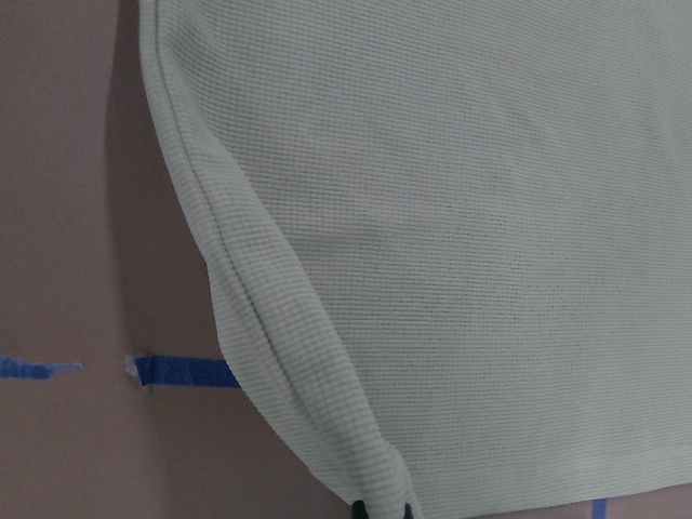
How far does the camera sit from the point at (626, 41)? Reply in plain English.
Seen from the camera, the point at (626, 41) lies at a depth of 264 mm.
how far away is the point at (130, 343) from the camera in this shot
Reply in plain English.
The z-distance from the camera to the point at (130, 343) is 173 mm.
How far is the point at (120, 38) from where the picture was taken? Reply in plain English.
As far as I can tell, the point at (120, 38) is 171 mm from the camera.
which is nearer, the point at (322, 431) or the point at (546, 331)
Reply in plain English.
Checking the point at (322, 431) against the point at (546, 331), the one with less depth is the point at (322, 431).
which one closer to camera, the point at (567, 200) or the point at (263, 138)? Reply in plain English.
In this photo, of the point at (567, 200) and the point at (263, 138), the one closer to the camera is the point at (263, 138).
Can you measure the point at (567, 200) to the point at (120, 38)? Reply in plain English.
The distance from the point at (567, 200) to the point at (120, 38) is 207 mm.
